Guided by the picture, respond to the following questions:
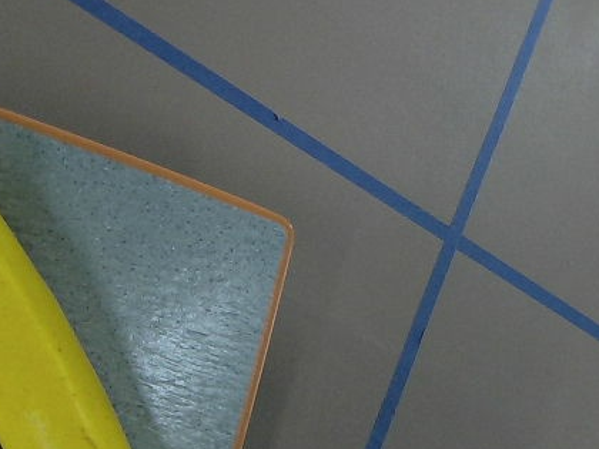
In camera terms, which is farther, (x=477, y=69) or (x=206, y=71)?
(x=477, y=69)

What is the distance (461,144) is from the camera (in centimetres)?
41.7

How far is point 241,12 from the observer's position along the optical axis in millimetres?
362

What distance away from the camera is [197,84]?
349 mm

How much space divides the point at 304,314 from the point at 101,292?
0.123 metres

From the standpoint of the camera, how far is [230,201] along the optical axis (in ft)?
0.932

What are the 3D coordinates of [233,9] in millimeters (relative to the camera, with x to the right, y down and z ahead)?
(-36, -117, 360)

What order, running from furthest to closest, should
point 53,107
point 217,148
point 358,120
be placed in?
point 358,120 → point 217,148 → point 53,107

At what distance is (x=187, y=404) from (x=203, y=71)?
170 millimetres

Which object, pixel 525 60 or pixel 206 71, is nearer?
pixel 206 71

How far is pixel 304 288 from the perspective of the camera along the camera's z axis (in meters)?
0.365

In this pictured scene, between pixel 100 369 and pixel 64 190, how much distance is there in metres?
0.073

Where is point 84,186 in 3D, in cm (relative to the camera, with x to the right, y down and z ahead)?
(-8.5, -1.5, 27.0)

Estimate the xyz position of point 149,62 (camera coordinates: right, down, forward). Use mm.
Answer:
(-76, -82, 339)

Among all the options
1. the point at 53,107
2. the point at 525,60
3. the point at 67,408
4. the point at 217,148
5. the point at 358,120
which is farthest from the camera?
the point at 525,60

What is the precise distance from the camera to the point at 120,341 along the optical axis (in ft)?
0.905

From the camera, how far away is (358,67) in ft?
1.280

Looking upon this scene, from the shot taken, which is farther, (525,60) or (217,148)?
(525,60)

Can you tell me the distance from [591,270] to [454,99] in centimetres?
16.1

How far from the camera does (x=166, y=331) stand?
28.4cm

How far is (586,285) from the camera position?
454mm

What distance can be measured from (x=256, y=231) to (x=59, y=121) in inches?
4.39

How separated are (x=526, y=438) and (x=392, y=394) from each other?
0.354ft
